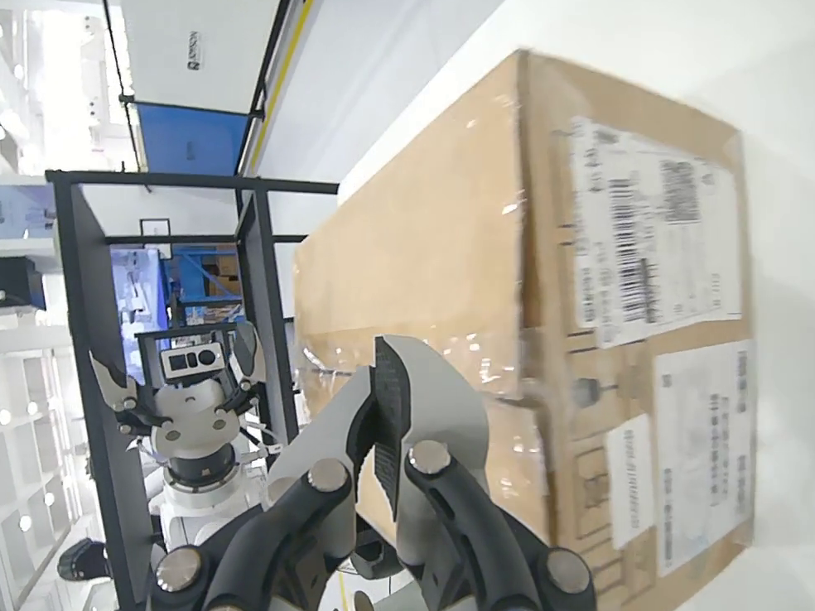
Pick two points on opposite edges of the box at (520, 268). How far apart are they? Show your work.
Real size ≈ 26.2 cm
Opposite edges: (392, 160), (754, 464)
Apparent size = √((754 - 392)² + (464 - 160)²) = 473 px
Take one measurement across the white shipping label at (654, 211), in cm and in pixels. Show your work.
Real size ≈ 8.4 cm
Opposite edges: (652, 141), (660, 332)
Apparent size = √((660 - 652)² + (332 - 141)²) = 191 px
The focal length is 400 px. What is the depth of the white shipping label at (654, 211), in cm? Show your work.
Distance from the camera = focal length × real size / apparent size = 400 × 8.4 / 191 = 17.6 cm
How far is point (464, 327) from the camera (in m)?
0.169
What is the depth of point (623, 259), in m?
0.163
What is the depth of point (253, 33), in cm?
240.2
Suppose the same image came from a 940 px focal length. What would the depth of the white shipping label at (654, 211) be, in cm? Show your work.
Distance from the camera = focal length × real size / apparent size = 940 × 8.4 / 191 = 41.3 cm
